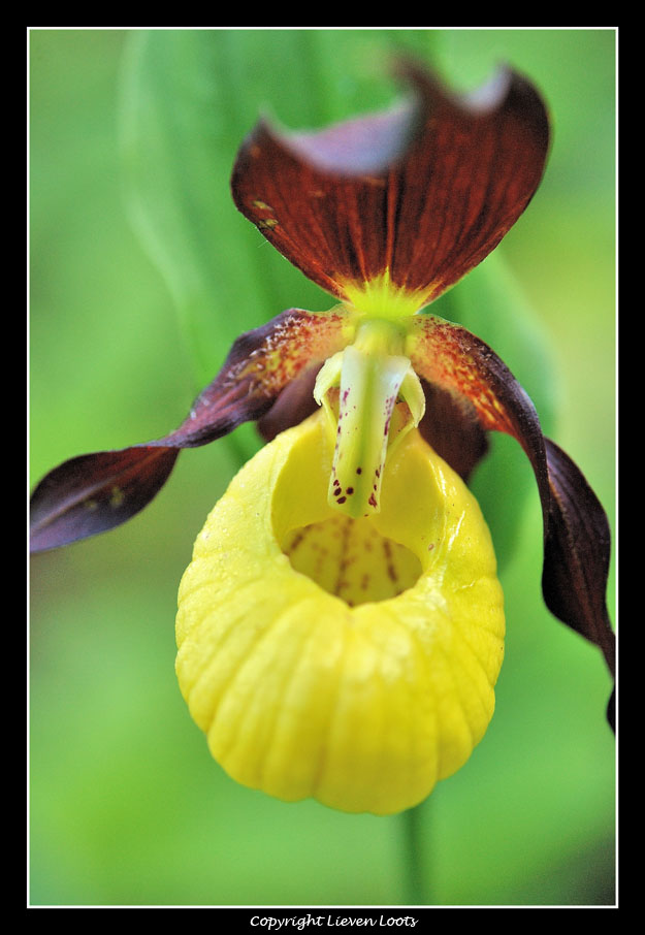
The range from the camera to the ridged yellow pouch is eight centimetres.
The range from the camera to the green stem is eleven centimetres.
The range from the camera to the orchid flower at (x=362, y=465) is nine centimetres.
